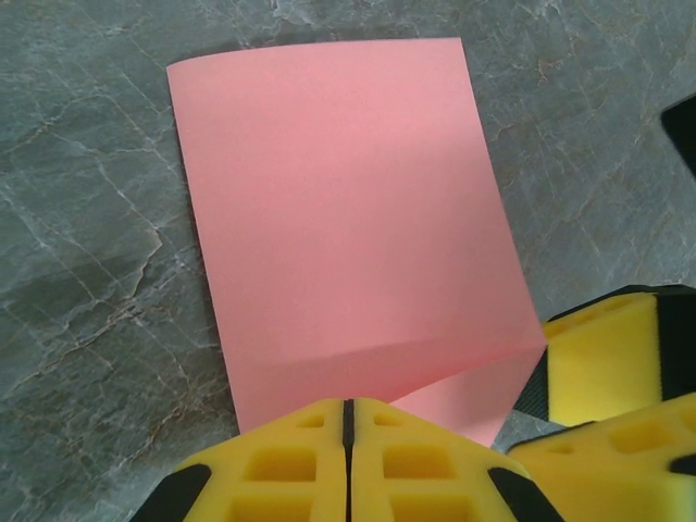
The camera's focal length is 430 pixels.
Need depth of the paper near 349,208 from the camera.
0.139 meters.
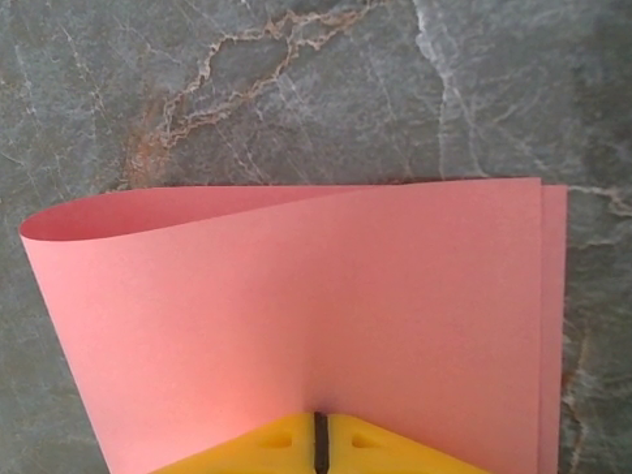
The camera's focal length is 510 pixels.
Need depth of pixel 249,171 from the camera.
0.089 meters.
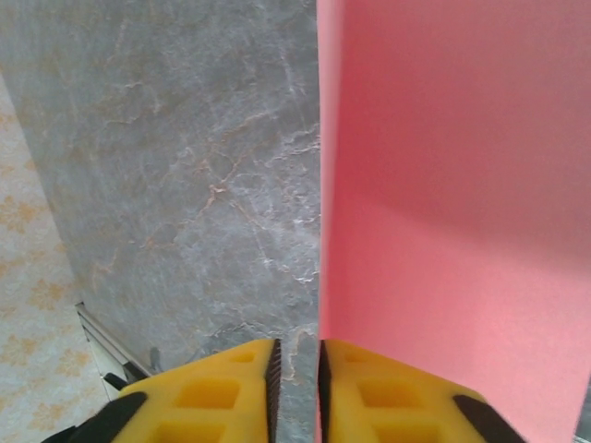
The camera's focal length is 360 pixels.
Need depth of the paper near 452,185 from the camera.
0.116 meters.
